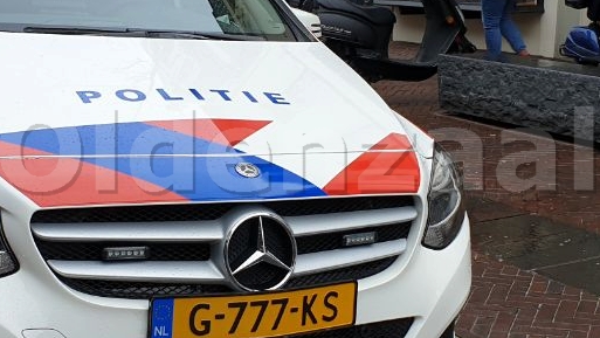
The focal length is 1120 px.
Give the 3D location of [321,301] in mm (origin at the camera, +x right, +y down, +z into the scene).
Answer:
(56, 359, 3053)

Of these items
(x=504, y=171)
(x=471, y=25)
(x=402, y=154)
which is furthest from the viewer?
(x=471, y=25)

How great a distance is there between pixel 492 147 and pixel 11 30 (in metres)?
5.53

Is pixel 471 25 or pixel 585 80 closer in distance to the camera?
pixel 585 80

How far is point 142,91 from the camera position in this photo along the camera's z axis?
10.9 feet

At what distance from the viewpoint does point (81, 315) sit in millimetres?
2786

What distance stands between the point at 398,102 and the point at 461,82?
1.17 metres

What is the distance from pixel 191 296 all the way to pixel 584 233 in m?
3.97

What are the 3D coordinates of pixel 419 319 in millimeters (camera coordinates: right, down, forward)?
(344, 437, 3262)

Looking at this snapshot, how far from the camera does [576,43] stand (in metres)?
10.9

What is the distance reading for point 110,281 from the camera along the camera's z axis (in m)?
2.83

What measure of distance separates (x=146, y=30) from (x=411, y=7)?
38.0 ft

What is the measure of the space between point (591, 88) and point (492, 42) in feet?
9.83

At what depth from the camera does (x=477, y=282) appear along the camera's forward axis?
18.0ft

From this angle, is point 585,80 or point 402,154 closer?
point 402,154

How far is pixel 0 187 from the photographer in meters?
2.77

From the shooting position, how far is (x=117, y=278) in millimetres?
2829

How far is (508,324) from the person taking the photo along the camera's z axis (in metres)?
4.95

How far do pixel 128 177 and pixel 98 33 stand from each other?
3.76 feet

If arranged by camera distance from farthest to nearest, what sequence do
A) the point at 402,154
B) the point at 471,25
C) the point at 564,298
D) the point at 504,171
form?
1. the point at 471,25
2. the point at 504,171
3. the point at 564,298
4. the point at 402,154

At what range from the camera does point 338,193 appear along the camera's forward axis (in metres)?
3.08

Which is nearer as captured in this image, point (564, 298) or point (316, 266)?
point (316, 266)

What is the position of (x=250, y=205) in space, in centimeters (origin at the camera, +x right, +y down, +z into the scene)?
(-13, 10, 295)
